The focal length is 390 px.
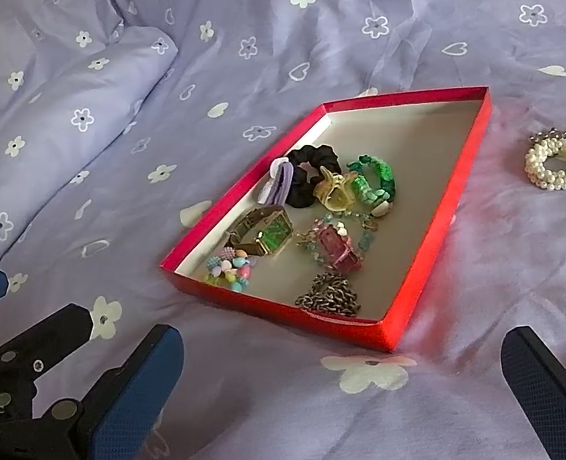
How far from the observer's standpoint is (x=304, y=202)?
0.335 m

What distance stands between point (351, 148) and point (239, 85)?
31.7cm

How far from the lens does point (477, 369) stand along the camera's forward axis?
157mm

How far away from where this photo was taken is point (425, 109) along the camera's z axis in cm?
37.7

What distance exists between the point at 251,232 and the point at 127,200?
227 mm

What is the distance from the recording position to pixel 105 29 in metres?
0.819

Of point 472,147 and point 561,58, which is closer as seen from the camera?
point 472,147

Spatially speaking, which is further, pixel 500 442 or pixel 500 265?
pixel 500 265

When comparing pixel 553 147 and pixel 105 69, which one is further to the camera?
pixel 105 69

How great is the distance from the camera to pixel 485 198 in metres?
0.252

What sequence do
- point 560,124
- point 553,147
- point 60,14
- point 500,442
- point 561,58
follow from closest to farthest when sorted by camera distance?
point 500,442, point 553,147, point 560,124, point 561,58, point 60,14

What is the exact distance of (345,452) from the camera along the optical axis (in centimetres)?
13.3

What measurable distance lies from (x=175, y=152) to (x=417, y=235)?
40.1cm

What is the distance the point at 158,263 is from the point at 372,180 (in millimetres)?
209

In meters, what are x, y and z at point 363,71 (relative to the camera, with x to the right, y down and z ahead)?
(0.110, -0.224, 0.502)

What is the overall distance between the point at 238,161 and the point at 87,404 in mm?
394

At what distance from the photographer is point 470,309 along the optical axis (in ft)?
0.607

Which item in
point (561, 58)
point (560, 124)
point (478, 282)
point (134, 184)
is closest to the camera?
point (478, 282)

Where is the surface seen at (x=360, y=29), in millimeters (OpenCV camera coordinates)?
(113, -314, 533)

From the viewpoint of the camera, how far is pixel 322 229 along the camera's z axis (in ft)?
0.967

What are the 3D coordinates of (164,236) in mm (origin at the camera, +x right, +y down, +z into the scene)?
(-122, 7, 381)

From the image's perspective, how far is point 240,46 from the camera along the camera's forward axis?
65.1 cm

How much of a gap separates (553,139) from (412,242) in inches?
6.37
